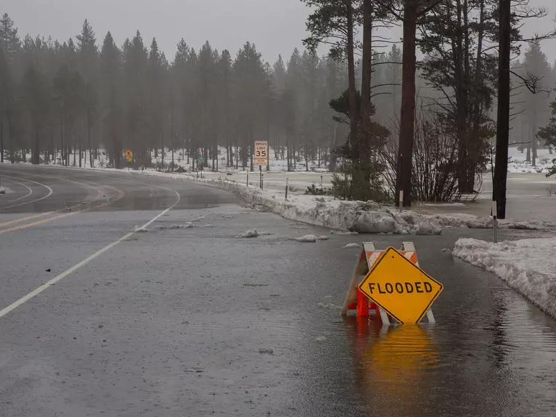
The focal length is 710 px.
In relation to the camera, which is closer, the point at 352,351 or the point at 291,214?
the point at 352,351

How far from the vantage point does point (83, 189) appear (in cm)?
5286

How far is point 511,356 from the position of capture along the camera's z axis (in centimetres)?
672

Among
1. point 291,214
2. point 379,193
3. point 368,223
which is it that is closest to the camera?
point 368,223

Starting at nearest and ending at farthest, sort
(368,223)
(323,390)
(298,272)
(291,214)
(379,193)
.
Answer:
(323,390) → (298,272) → (368,223) → (291,214) → (379,193)

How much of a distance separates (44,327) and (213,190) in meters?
39.6

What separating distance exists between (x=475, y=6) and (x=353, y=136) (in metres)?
14.2

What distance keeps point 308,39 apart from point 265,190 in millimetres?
8677

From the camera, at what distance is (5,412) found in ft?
16.5

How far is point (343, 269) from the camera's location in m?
12.4

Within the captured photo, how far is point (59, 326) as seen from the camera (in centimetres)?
787

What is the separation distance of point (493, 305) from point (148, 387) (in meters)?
5.28

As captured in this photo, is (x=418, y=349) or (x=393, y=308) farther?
(x=393, y=308)

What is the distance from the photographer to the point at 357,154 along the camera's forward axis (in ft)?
113

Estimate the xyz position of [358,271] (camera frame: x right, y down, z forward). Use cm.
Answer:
(99, 77, 875)

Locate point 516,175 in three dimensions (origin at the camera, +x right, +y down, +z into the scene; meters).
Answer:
(24.85, -3.42, 74.90)

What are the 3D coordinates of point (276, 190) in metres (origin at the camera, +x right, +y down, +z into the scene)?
(-0.09, -1.05, 42.66)

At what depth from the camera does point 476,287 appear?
1065cm

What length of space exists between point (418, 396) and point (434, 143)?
941 inches

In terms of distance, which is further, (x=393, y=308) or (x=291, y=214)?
(x=291, y=214)

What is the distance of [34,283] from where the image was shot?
10.8 metres

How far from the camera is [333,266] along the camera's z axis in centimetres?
1285

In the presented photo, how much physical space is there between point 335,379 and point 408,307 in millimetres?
2655
